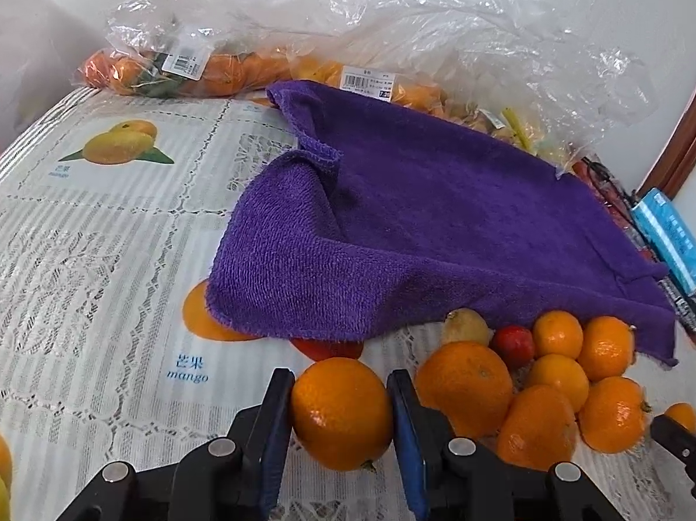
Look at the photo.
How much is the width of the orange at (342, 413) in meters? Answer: 0.028 m
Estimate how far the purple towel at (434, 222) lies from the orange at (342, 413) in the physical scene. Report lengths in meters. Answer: 0.174 m
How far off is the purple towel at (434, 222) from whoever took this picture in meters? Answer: 0.233 m
